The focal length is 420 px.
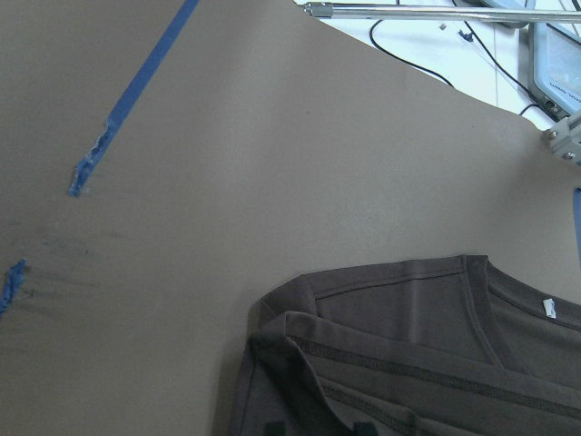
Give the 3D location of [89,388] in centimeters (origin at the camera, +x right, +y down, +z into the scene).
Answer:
(-9.9, 8.3, 20.8)

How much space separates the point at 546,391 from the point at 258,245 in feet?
0.75

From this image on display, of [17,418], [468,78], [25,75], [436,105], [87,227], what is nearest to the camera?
[17,418]

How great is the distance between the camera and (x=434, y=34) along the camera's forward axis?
2.156 ft

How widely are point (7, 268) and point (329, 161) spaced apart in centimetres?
21.8

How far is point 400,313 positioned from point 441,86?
249mm

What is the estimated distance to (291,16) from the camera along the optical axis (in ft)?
1.27

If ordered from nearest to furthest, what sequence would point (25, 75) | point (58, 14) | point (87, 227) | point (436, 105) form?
point (87, 227)
point (25, 75)
point (58, 14)
point (436, 105)

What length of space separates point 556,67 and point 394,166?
1.731 feet

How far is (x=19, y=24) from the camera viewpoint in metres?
0.28

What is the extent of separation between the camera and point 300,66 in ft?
1.19

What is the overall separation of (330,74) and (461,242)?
0.18 meters

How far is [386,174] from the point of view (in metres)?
0.34

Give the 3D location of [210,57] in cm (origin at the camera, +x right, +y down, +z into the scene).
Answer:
(-6.3, -12.8, 33.1)

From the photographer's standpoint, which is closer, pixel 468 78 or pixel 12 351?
pixel 12 351

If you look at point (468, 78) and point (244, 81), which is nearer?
point (244, 81)

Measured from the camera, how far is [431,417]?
0.26m

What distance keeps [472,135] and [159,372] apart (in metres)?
0.34

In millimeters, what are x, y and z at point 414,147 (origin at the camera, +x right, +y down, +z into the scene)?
(107, -63, 365)

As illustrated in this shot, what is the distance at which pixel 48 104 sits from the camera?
0.27 m

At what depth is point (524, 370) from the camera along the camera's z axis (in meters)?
0.30

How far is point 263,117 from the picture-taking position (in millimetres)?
322

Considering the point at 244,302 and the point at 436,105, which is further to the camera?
the point at 436,105
